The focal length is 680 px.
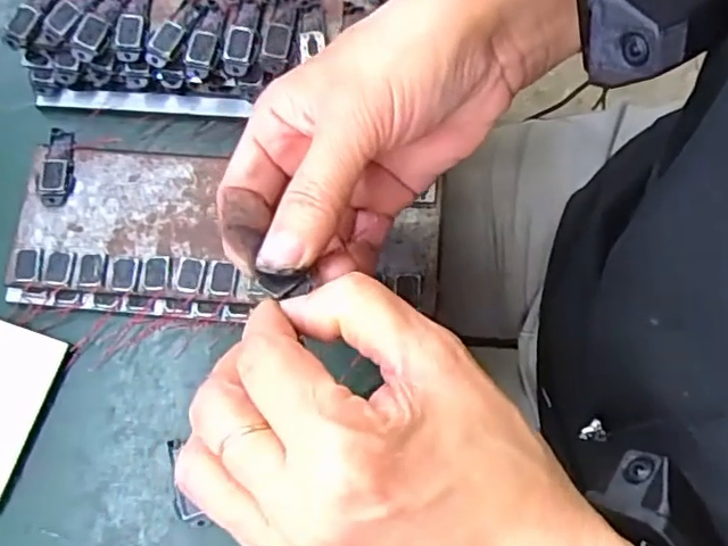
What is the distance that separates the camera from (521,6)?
9.33 inches

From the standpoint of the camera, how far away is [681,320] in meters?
0.24

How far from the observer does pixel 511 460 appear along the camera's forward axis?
192mm

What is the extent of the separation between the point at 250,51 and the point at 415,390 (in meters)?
0.20

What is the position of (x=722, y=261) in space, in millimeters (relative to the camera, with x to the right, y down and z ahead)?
(120, -4, 226)

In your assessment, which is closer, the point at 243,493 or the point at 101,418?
the point at 243,493

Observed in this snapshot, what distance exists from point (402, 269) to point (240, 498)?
145mm

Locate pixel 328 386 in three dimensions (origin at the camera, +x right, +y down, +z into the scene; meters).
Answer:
(-0.010, 0.031, 0.186)

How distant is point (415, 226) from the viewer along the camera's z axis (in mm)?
317

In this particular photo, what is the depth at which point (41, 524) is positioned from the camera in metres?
0.30

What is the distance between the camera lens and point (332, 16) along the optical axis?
0.33 metres

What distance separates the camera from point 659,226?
262 millimetres

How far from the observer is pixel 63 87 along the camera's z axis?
13.43 inches

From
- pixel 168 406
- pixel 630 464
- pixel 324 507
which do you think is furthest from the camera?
pixel 168 406

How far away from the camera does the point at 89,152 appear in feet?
1.09

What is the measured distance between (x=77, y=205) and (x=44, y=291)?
0.04 m

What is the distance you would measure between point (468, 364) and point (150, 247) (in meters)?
0.18

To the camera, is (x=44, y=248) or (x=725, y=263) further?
(x=44, y=248)

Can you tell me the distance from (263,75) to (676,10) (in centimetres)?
18.4

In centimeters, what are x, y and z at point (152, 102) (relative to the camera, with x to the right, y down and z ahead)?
(-10.8, -8.7, 34.6)

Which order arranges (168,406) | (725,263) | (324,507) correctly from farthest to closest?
(168,406) > (725,263) > (324,507)

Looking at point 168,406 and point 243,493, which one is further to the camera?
point 168,406

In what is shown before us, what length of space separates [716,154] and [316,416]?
166 mm
